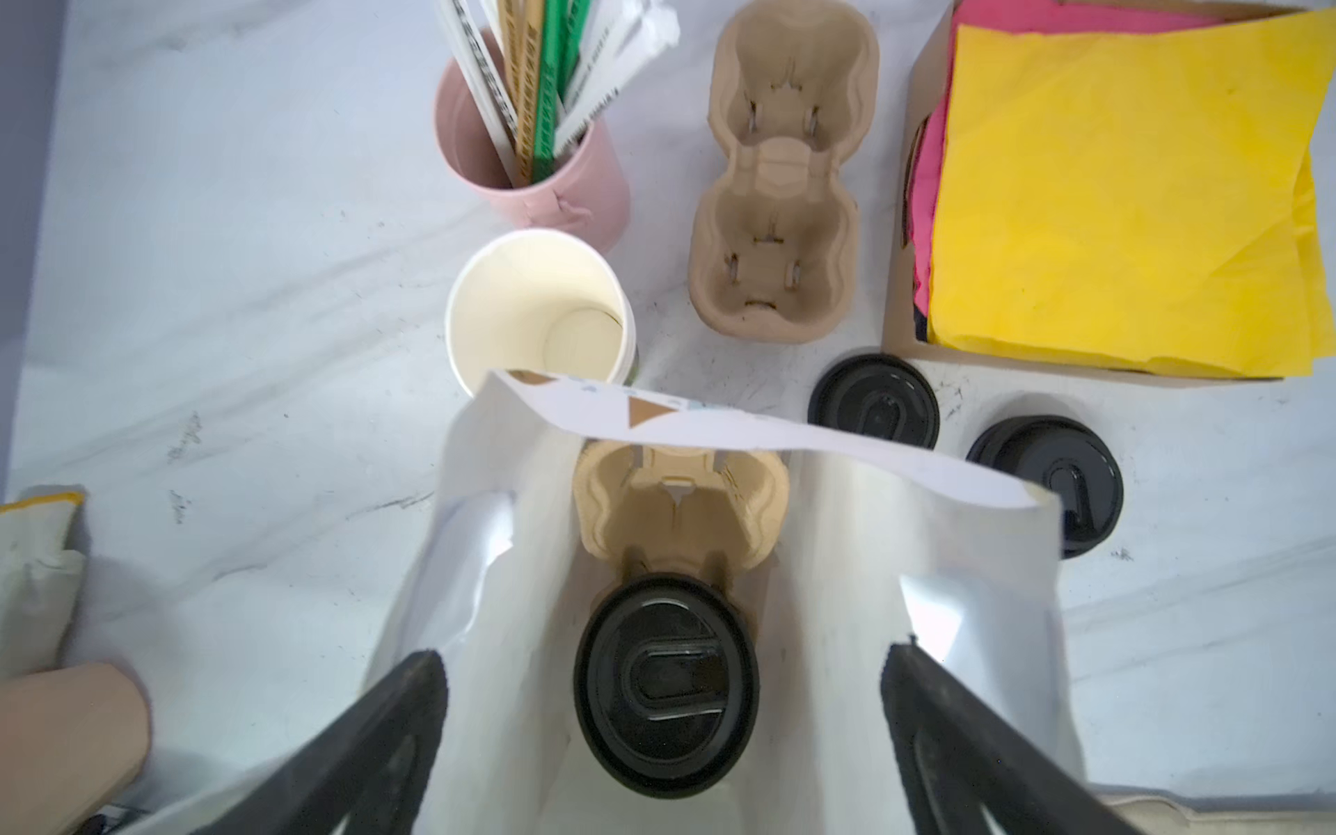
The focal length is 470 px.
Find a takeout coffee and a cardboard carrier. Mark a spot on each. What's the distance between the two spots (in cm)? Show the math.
Takeout coffee: at (666, 680), depth ≈ 21.5 cm
Cardboard carrier: at (680, 506), depth ≈ 28.2 cm
Gap across the image ≈ 6.2 cm
Depth gap = 28.2 - 21.5 = 6.7 cm
Total distance = √(gap across the image² + depth gap²) = √(6.2² + 6.7²) = 9.1 cm
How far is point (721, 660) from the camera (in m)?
0.216
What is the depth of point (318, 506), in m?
0.385
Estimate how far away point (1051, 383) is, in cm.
33.2
